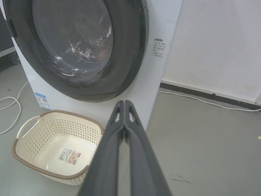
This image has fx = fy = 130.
Work out how far the spot at pixel (47,38) is from the camera's viewpoint. No need to be exact. Reply in plain English.
The camera is 46 cm from the spot at pixel (47,38).
What depth does the camera see the door located at (75,46) at? No need to be exact. Reply in plain English.
Close to 46 cm.
What depth would a depth sensor at the camera report for the spot at pixel (236,187)? No need to be exact. Reply in plain English.
It's 55 cm away.
what depth is the spot at pixel (212,74) at
No need to be exact. Reply in plain English.
Somewhere near 87 cm.
Depth to the spot at pixel (49,43), please. No need to be exact. Reply in plain English.
Looks like 47 cm.
how far away is the spot at pixel (163,116) from the camera in this shot
No need to be exact. Reply in plain English.
It's roughly 83 cm from the lens.
How far does the spot at pixel (66,80) lie from the point of view of this shot? No need to be exact. Reply in plain English.
I'd say 48 cm.
